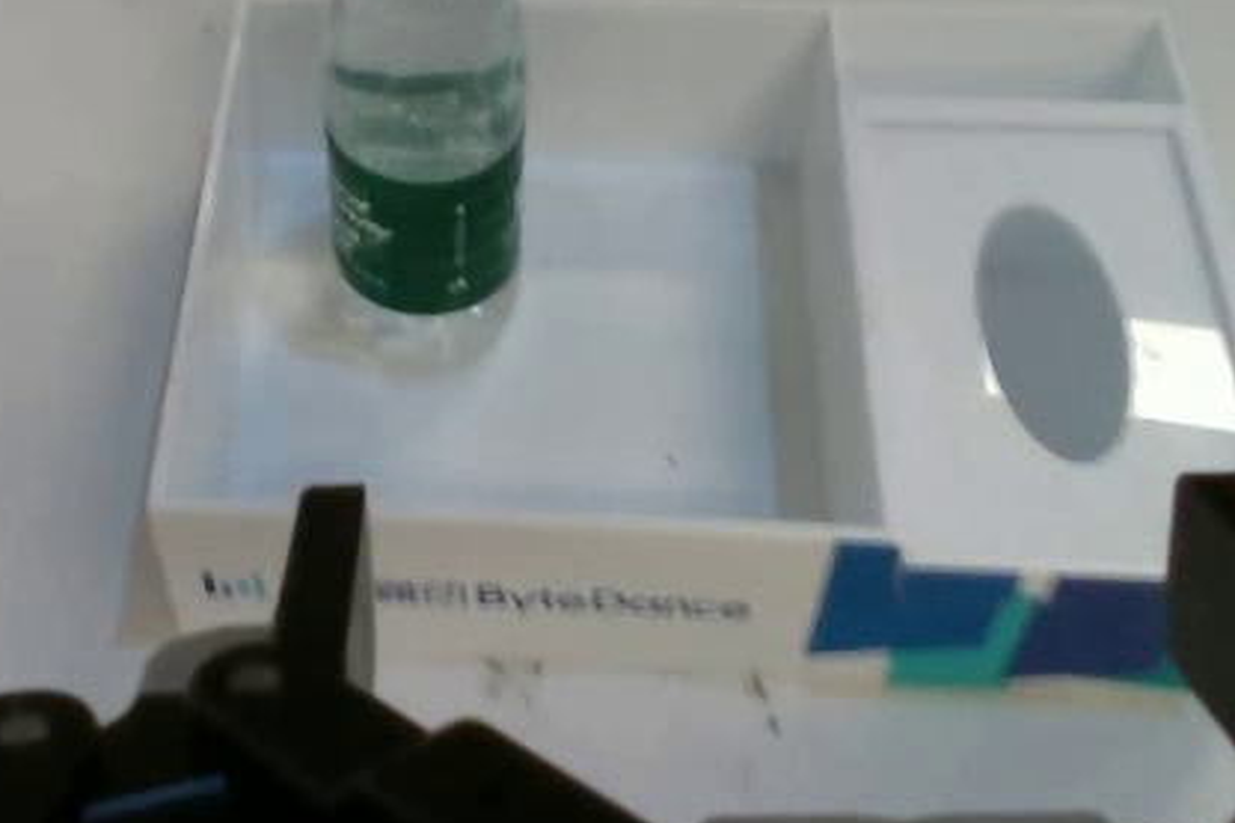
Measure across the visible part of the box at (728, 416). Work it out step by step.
Physical size ≈ 21.3 cm
Edges: (720, 670), (741, 5)
Size in the image = sqrt((741 - 720)^2 + (670 - 5)^2) = 665 px
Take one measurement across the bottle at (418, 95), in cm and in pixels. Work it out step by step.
Physical size ≈ 5.7 cm
Edges: (325, 95), (523, 95)
Size in the image = 523 - 325 = 198 px
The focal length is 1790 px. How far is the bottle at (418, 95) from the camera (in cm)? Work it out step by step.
Depth = focal length * physical size / size in the image = 1790 * 5.7 / 198 = 51.5 cm
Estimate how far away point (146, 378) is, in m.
0.594
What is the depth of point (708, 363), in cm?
58.8
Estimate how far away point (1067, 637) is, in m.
0.484
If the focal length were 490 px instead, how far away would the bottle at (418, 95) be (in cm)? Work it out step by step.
Depth = focal length * physical size / size in the image = 490 * 5.7 / 198 = 14.1 cm
